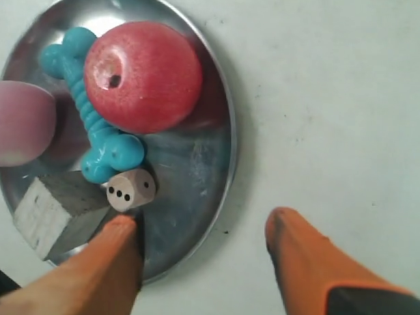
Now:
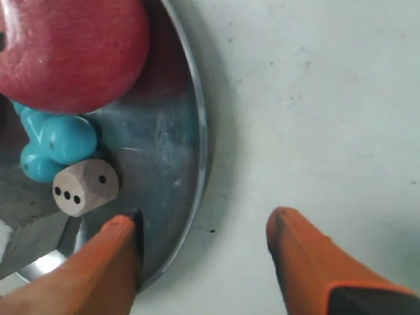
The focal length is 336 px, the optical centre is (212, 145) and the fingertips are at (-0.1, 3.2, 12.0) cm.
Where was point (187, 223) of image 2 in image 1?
[211, 221]
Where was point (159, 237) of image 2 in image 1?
[184, 234]
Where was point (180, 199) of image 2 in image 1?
[205, 205]
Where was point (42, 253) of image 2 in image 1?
[79, 243]
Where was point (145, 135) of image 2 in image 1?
[182, 155]
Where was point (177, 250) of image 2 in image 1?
[198, 246]
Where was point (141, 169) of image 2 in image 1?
[175, 180]
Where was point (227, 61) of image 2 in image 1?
[253, 109]
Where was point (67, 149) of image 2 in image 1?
[123, 159]
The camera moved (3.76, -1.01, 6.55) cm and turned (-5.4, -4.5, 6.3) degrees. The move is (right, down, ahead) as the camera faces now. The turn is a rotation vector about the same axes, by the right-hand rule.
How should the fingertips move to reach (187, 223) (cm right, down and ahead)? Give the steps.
In image 1: (211, 221)
Lens distortion: small
With the camera's turn undone = (211, 221) rotated by (5.4, 4.5, -6.3) degrees = (244, 187)
Parallax in x = 244 - 187 = 57 px
Pixels from centre = 244 - 212 = 32 px
Depth = (focal length × move right - pixels from centre × move ahead) / parallax = (336 × 3.76 - 32 × 6.55) / 57 = (1263.36 - 209.6) / 57 = 1053.76 / 57 = 18.5 cm
Right of the camera = (x - centre x) × depth / focal length = (187 - 212) × 18.5 / 336 = -1.4 cm
Down from the camera = (y - centre y) × depth / focal length = (223 - 145) × 18.5 / 336 = 4.3 cm
Offset = (right, down, depth) - fingertips = (-1.4, 4.3, 18.5) - (-0.1, 3.2, 12.0) = (-1.3, 1.1, 6.5) cm
Between the fingers? no
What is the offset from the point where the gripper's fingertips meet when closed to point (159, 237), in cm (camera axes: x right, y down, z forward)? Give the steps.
In image 1: (184, 234)
Lens distortion: small
With the camera's turn undone = (184, 234) rotated by (5.4, 4.5, -6.3) degrees = (219, 202)
Parallax in x = 219 - 159 = 60 px
Pixels from centre = 219 - 212 = 7 px
Depth = (focal length × move right - pixels from centre × move ahead) / parallax = (336 × 3.76 - 7 × 6.55) / 60 = (1263.36 - 45.85) / 60 = 1217.51 / 60 = 20.3 cm
Right of the camera = (x - centre x) × depth / focal length = (159 - 212) × 20.3 / 336 = -3.2 cm
Down from the camera = (y - centre y) × depth / focal length = (237 - 145) × 20.3 / 336 = 5.6 cm
Offset = (right, down, depth) - fingertips = (-3.2, 5.6, 20.3) - (-0.1, 3.2, 12.0) = (-3.1, 2.4, 8.3) cm
Between the fingers? no
